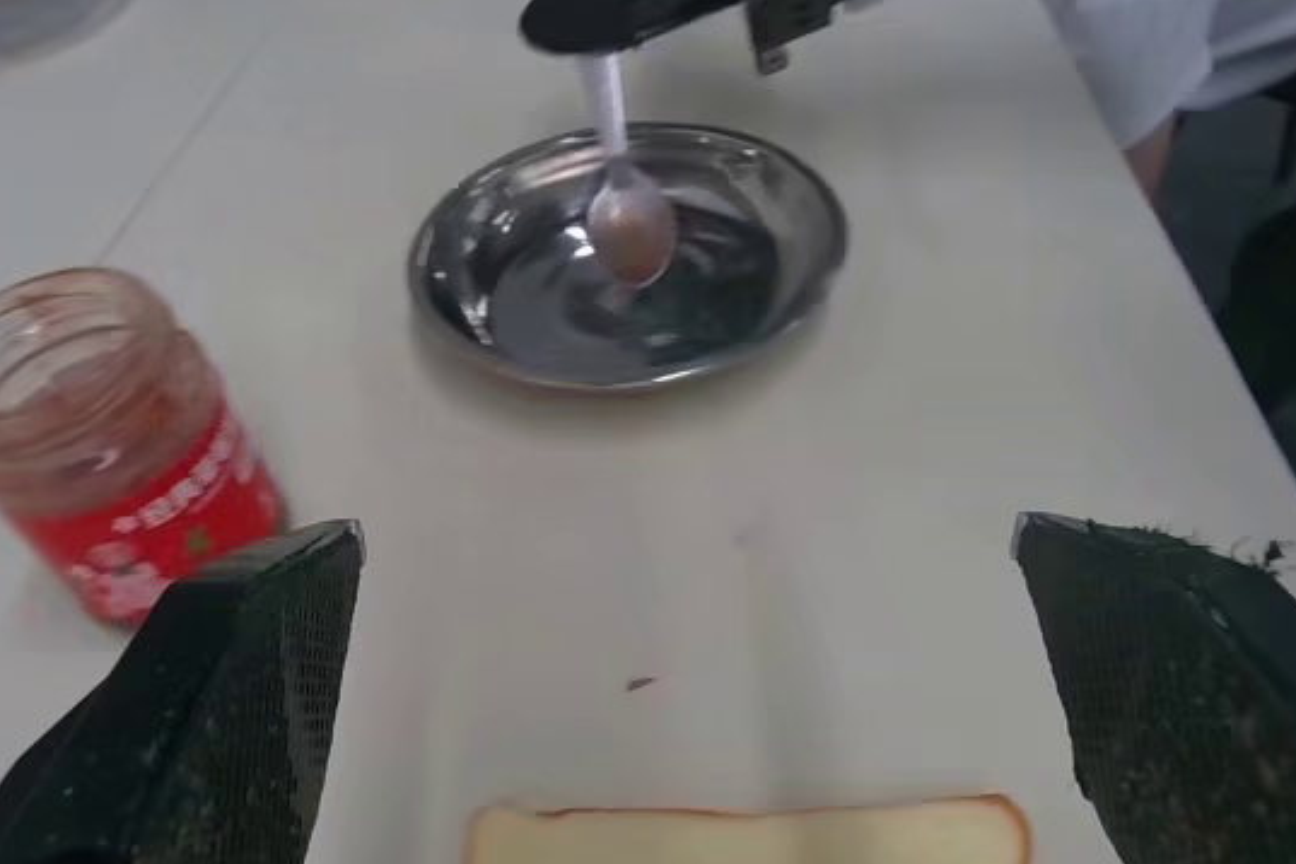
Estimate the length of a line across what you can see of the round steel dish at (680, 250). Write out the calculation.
Physical size ≈ 13.5 cm
Edge pixels: (411, 287), (843, 228)
Size in the image = sqrt((843 - 411)^2 + (287 - 228)^2) = 436 px
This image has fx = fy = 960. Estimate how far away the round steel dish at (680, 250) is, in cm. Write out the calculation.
Depth = focal length * physical size / size in the image = 960 * 13.5 / 436 = 29.7 cm
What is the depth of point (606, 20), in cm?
28.6
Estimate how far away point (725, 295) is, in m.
0.31
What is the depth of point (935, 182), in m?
0.34
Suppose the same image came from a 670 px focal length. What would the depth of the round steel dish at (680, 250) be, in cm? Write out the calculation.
Depth = focal length * physical size / size in the image = 670 * 13.5 / 436 = 20.7 cm
